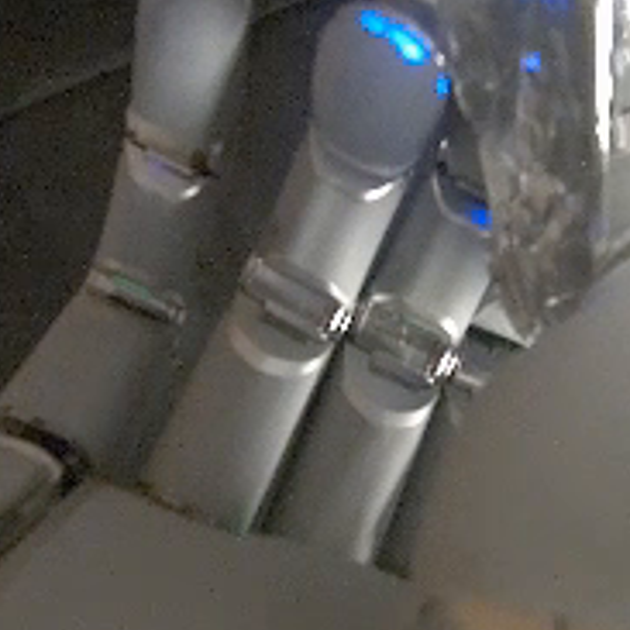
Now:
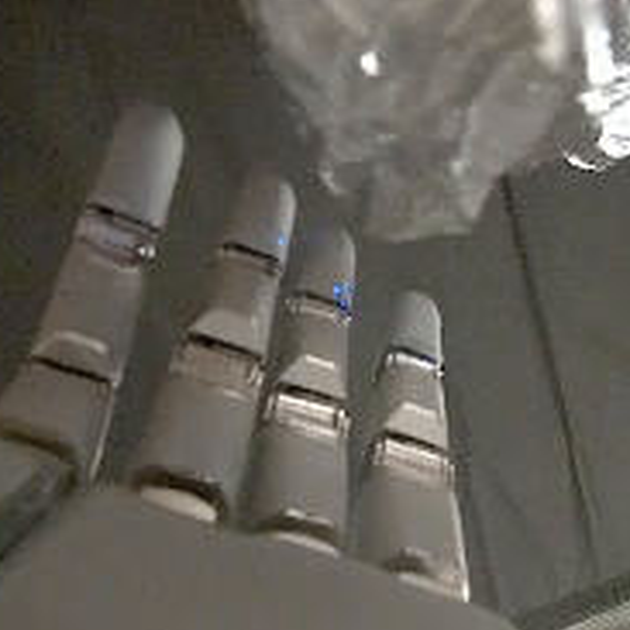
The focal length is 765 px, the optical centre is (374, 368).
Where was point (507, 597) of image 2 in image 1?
out of view
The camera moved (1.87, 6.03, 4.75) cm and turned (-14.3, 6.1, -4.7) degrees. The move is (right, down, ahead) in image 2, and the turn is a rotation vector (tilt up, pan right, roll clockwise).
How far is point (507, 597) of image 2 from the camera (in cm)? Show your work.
Match in image 1: out of view, so can't triangulate
Estimated depth ≈ 68.7 cm
